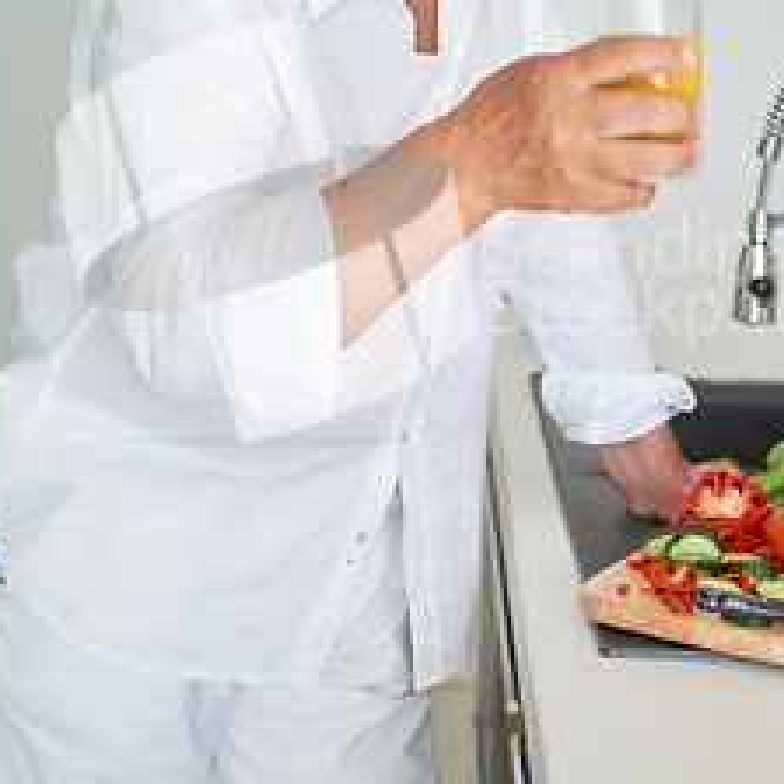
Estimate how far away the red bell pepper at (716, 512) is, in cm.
146.0
